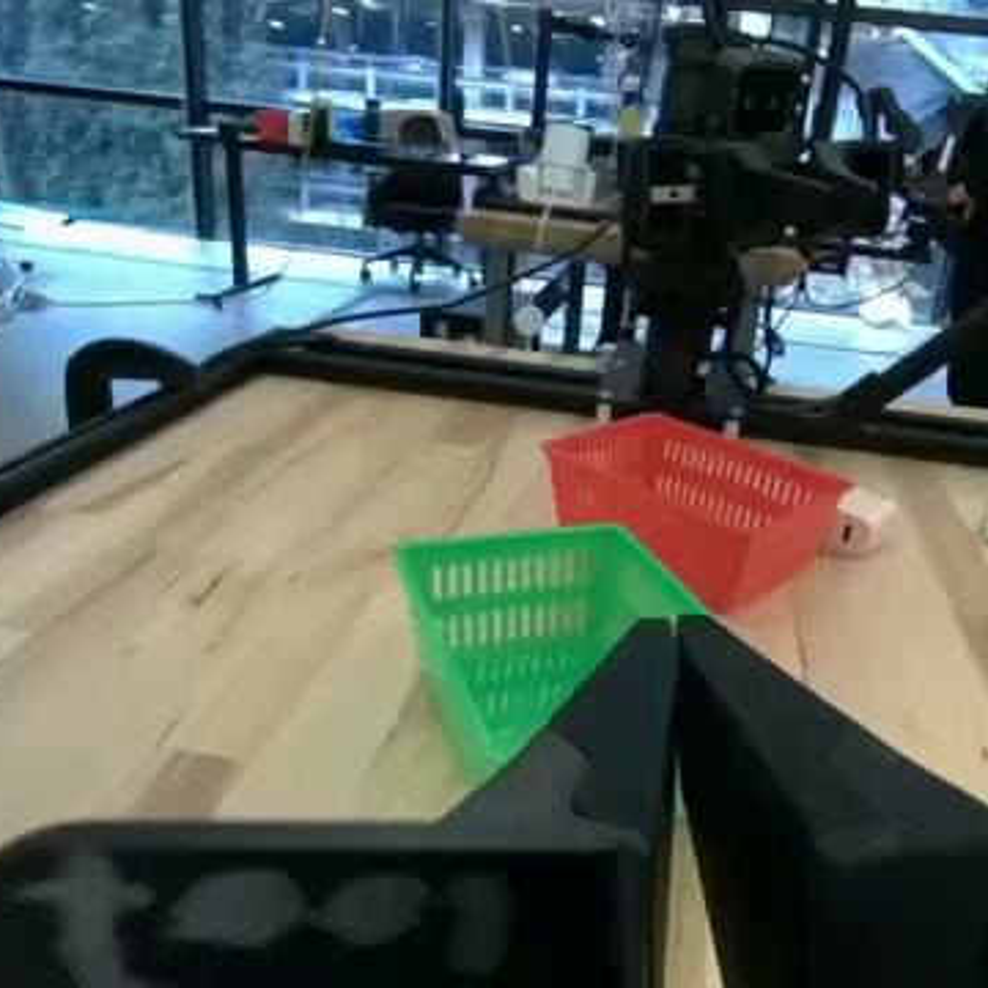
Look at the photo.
[INFO] tool tip to the green plastic lattice basket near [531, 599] along axis: 11 inches
[INFO] lateral correction for the green plastic lattice basket: Left
